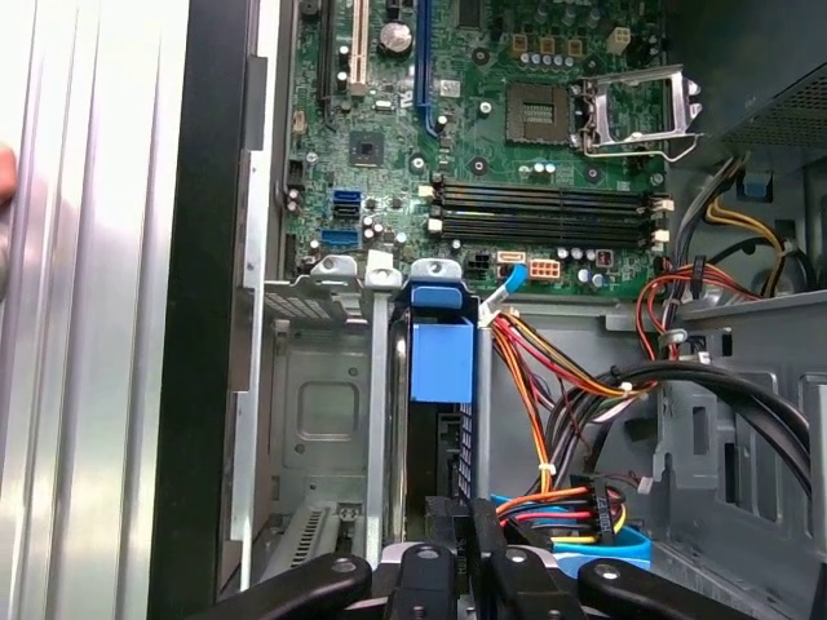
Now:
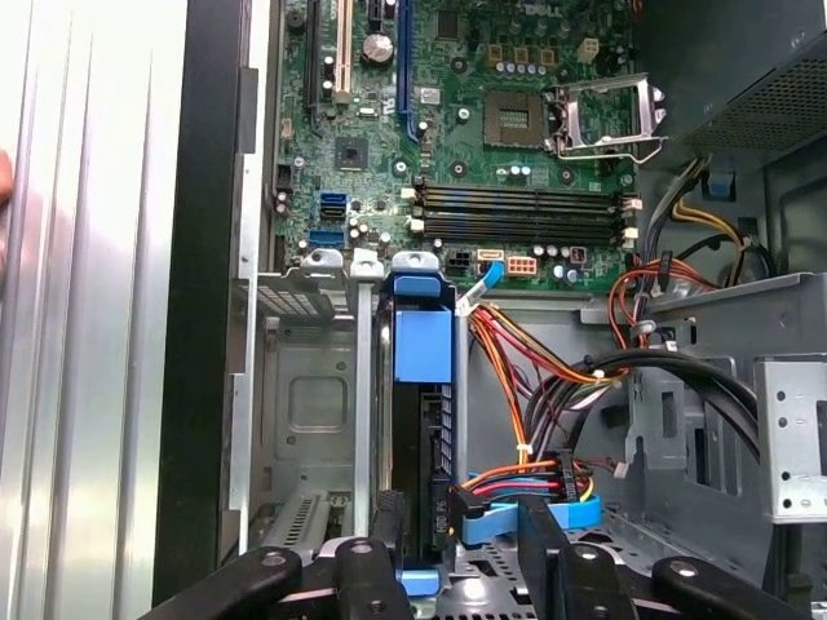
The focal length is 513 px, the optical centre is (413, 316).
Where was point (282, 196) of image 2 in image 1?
[293, 194]
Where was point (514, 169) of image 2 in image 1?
[538, 167]
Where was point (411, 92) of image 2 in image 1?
[430, 84]
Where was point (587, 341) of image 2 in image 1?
[612, 349]
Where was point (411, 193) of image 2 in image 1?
[429, 191]
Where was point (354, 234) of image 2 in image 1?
[369, 234]
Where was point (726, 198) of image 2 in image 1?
[763, 198]
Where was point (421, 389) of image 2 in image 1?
[439, 409]
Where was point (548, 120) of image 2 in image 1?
[574, 115]
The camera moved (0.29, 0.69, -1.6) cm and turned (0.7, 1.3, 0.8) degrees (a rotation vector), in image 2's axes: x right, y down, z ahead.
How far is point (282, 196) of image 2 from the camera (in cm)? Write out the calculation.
In image 1: (293, 194)
Lens distortion: small
Corrected for the turn = (293, 194) rotated by (-0.7, -1.3, -0.8) degrees = (279, 202)
Shift in y = 202 - 196 = 6 px, too small to triangulate
Depth by eye ≈ 32.6 cm
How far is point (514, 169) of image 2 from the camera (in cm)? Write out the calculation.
In image 1: (538, 167)
Lens distortion: small
Corrected for the turn = (538, 167) rotated by (-0.7, -1.3, -0.8) degrees = (523, 173)
Shift in x = 523 - 514 = 9 px, too small to triangulate
Depth by eye ≈ 34.8 cm
